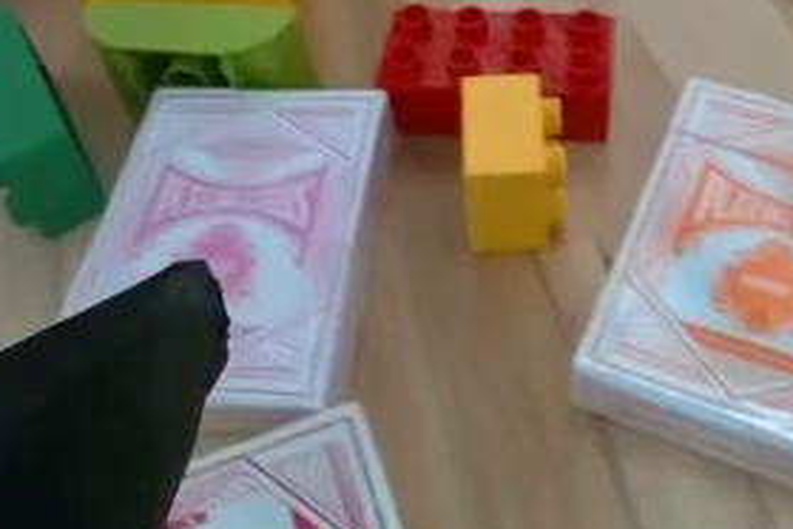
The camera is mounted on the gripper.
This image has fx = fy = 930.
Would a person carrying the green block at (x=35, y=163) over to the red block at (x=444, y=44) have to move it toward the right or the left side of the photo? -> right
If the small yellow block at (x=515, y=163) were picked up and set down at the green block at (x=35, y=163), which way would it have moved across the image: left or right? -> left
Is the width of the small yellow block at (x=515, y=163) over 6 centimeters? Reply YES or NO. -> NO
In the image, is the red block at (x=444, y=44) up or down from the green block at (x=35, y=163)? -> up
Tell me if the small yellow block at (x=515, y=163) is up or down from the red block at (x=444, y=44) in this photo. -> down
